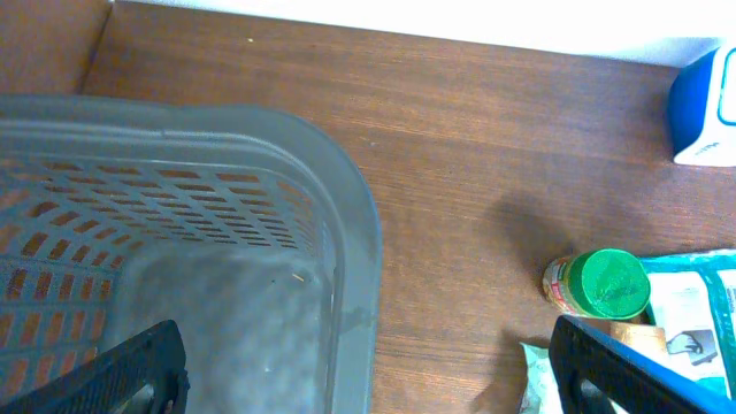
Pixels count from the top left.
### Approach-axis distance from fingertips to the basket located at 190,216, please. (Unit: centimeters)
20.1 centimeters

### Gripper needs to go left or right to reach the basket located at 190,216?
Left

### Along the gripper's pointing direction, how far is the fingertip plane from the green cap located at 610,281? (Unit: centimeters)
21.7 centimeters

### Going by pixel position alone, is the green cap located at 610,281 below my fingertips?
No

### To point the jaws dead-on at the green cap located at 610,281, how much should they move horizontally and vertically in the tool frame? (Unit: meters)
0.230 meters to the right and 0.146 meters down

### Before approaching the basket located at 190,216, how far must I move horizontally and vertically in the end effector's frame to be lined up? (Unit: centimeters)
14.7 centimeters to the left and 6.9 centimeters down

